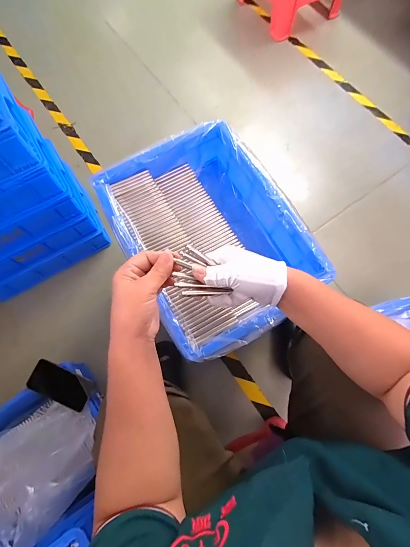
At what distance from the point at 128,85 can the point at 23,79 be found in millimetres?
433

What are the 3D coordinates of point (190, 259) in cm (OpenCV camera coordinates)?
(-1.8, -1.8, 34.5)

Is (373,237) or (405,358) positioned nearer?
(405,358)

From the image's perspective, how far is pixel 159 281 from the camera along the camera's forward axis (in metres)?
0.339

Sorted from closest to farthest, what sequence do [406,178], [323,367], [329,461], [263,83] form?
1. [329,461]
2. [323,367]
3. [406,178]
4. [263,83]

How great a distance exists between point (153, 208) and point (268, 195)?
0.229 m

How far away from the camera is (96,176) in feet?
1.829

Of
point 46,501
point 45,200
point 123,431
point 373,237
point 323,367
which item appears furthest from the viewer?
point 373,237

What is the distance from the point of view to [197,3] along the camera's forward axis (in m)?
1.358

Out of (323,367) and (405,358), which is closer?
(405,358)

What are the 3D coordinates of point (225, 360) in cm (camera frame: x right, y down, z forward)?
(6.2, 26.2, 84.0)

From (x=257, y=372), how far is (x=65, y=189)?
720 mm

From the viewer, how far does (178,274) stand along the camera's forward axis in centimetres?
34.2

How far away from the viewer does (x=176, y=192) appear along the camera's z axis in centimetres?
61.7

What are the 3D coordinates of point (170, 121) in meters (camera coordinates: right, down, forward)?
(-0.137, -0.609, 1.125)

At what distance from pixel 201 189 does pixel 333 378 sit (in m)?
0.449

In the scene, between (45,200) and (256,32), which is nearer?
(45,200)

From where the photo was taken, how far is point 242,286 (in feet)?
1.107

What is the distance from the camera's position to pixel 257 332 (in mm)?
468

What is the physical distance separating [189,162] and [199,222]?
5.64 inches

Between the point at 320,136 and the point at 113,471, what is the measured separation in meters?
1.369

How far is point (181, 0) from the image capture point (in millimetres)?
1393

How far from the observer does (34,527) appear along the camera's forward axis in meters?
0.523
